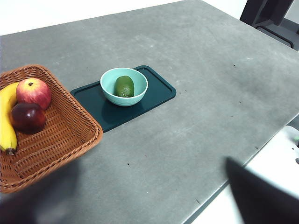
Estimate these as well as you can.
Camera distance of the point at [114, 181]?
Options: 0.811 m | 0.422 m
0.422 m
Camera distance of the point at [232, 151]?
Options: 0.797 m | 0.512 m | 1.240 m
0.512 m
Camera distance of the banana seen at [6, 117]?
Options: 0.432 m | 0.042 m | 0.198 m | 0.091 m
0.432 m
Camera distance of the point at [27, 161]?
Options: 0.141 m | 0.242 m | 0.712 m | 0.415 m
0.415 m
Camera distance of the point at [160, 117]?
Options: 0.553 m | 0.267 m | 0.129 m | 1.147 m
0.553 m
